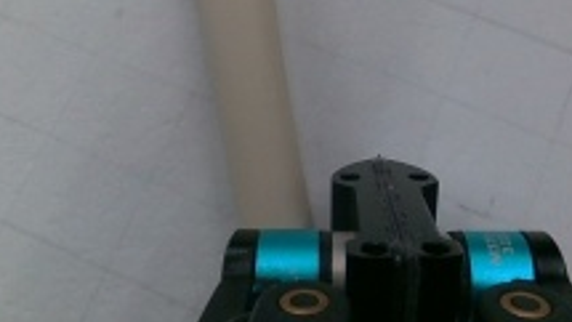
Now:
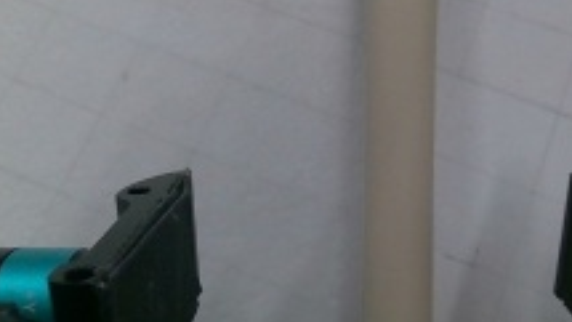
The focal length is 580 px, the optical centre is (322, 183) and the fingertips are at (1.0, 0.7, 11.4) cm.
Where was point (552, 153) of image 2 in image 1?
out of view
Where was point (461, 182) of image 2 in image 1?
[476, 128]
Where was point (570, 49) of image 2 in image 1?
out of view
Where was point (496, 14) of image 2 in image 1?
out of view
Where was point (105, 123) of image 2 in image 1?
[98, 63]
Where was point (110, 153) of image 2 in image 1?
[104, 94]
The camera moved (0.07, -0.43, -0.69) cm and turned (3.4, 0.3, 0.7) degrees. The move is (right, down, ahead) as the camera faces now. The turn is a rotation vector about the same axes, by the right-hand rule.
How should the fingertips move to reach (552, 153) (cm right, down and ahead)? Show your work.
Same point in image 1: out of view, so can't triangulate
Depth by eye ~ 12.8 cm
Right of the camera = (x - centre x) * depth / focal length = (552 - 322) * 12.8 / 580 = 5.1 cm
Down from the camera = (y - centre y) * depth / focal length = (153 - 183) * 12.8 / 580 = -0.7 cm
From the fingertips = (right, down, depth) - fingertips = (5.1, -0.7, 12.8) - (1.0, 0.7, 11.4) = (4.1, -1.4, 1.4) cm
Is that point where the fingertips would close? no
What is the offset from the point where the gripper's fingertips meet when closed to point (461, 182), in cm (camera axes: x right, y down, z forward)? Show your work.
Same point in image 1: (476, 128)
Lens distortion: small
Without the rotation = (476, 128) rotated by (-3.4, -0.3, -0.7) degrees = (472, 161)
Shift in y = 161 - 182 = -21 px
Pixels from centre = 161 - 183 = -22 px
Depth = (focal length * move down - pixels from centre * move ahead) / shift = (580 * (-0.43) - (-22) * (-0.69)) / (-21) = (-249.4 - 15.18) / (-21) = -264.58 / (-21) = 12.6 cm
Right of the camera = (x - centre x) * depth / focal length = (461 - 322) * 12.6 / 580 = 3.0 cm
Down from the camera = (y - centre y) * depth / focal length = (182 - 183) * 12.6 / 580 = 0.0 cm
From the fingertips = (right, down, depth) - fingertips = (3.0, 0.0, 12.6) - (1.0, 0.7, 11.4) = (2.0, -0.7, 1.2) cm
Is that point where the fingertips would close? maybe
